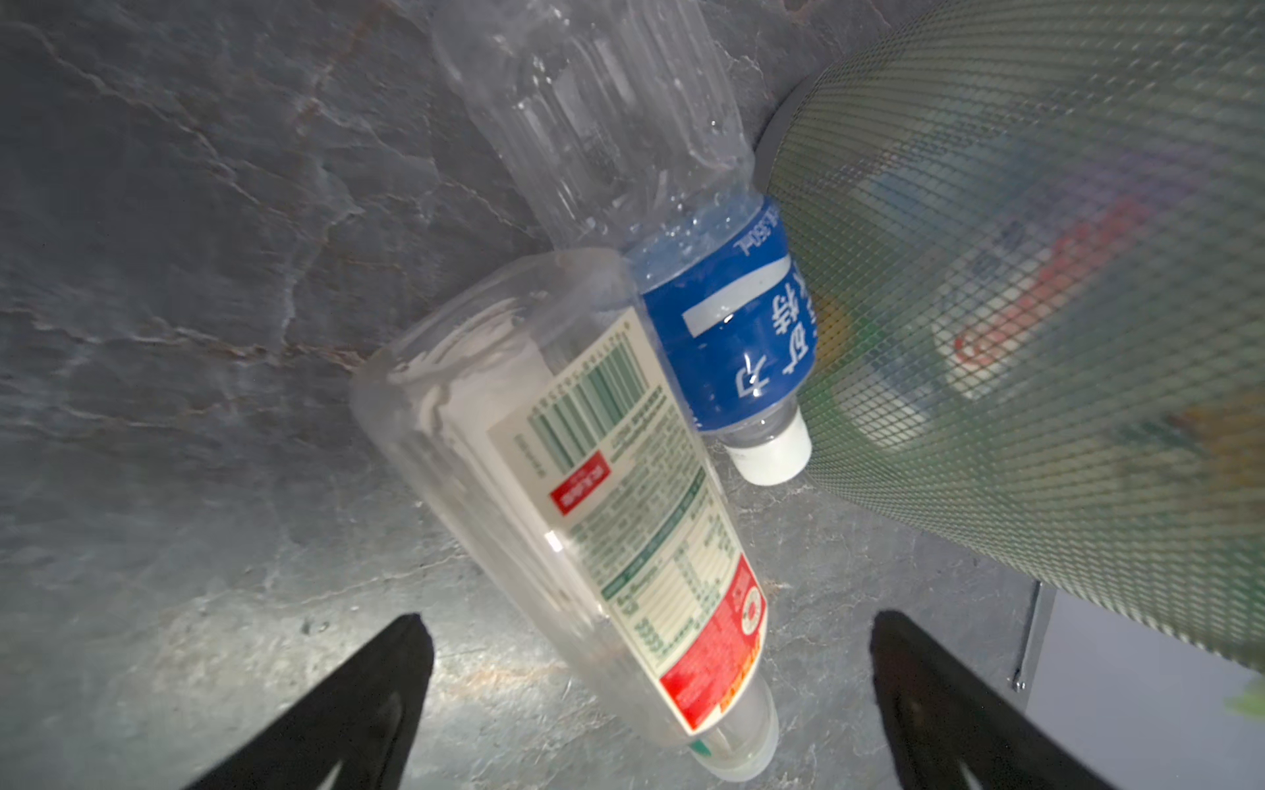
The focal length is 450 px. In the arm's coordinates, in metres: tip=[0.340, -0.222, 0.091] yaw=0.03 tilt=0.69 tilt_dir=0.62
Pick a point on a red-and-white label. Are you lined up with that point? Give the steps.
Red-and-white label: at (617, 512)
Going straight down, the gripper lands at: (620, 623)
Error right in the picture ≈ -0.003 m
Error up in the picture ≈ 0.026 m
Picture right, in the arm's axes = (cos(yaw), sin(yaw)) = (cos(0.03), sin(0.03)) = (1.000, 0.030)
Picture up, in the arm's axes = (-sin(yaw), cos(yaw)) = (-0.030, 1.000)
Move = error right · picture right + error up · picture up = -0.003 · (1.000, 0.030) + 0.026 · (-0.030, 1.000) = (-0.004, 0.026) m
Target = tip + move = (0.340, -0.222) + (-0.004, 0.026) = (0.336, -0.196) m
Length of the move = √((-0.004)² + 0.026²) = 0.026 m
Lined up (within 0.02 m)? 0.026 ≥ 0.02, so no
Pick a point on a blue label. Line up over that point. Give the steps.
Blue label: at (725, 328)
Going straight down, the gripper lands at: (620, 623)
Error right in the picture ≈ 0.036 m
Error up in the picture ≈ 0.063 m
Picture right, in the arm's axes = (cos(yaw), sin(yaw)) = (cos(0.03), sin(0.03)) = (1.000, 0.030)
Picture up, in the arm's axes = (-sin(yaw), cos(yaw)) = (-0.030, 1.000)
Move = error right · picture right + error up · picture up = 0.036 · (1.000, 0.030) + 0.063 · (-0.030, 1.000) = (0.034, 0.064) m
Target = tip + move = (0.340, -0.222) + (0.034, 0.064) = (0.374, -0.158) m
Length of the move = √(0.034² + 0.064²) = 0.072 m
Lined up before the move (within 0.02 m)? 0.072 ≥ 0.02, so no
